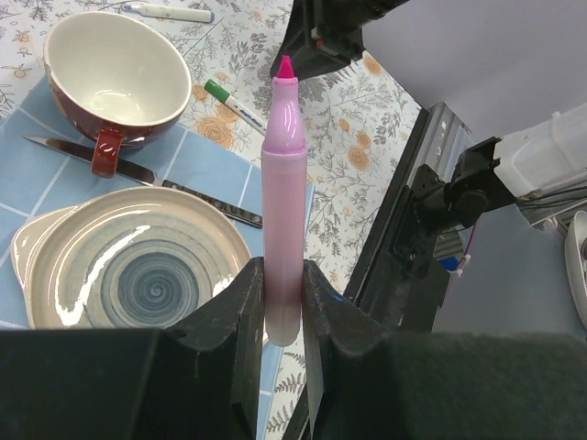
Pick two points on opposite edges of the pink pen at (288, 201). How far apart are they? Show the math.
Actual size ≈ 1.3 cm
Edges: (262, 201), (304, 201)
Size in pixels = 304 - 262 = 42 px
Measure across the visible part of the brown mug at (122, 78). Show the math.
Actual size ≈ 11.2 cm
Edges: (61, 111), (176, 50)
Size in pixels = sqrt((176 - 61)^2 + (111 - 50)^2) = 130 px
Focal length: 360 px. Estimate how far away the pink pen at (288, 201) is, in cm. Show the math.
Depth = focal length * actual size / size in pixels = 360 * 1.3 / 42 = 11.1 cm
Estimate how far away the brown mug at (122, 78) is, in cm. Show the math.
Depth = focal length * actual size / size in pixels = 360 * 11.2 / 130 = 31.0 cm
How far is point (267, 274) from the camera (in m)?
0.128
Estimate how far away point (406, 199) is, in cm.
54.4
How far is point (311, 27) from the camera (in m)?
0.379
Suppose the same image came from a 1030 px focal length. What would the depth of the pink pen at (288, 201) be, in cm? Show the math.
Depth = focal length * actual size / size in pixels = 1030 * 1.3 / 42 = 31.9 cm
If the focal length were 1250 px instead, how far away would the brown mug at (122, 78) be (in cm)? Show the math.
Depth = focal length * actual size / size in pixels = 1250 * 11.2 / 130 = 107.7 cm
